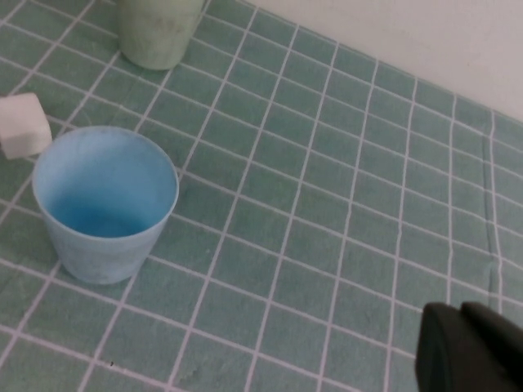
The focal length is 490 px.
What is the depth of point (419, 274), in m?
0.427
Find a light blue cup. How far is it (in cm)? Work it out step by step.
Pixel: (106, 183)
Edge pixels: (84, 128), (137, 269)
Apparent span = √((137 − 84)² + (269 − 128)²) = 151 px
Physical span ≈ 9.8 cm
Depth = focal length × physical span ÷ apparent span = 490 × 9.8 ÷ 151 = 31.8 cm
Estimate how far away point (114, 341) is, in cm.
32.0
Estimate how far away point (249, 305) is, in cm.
36.2
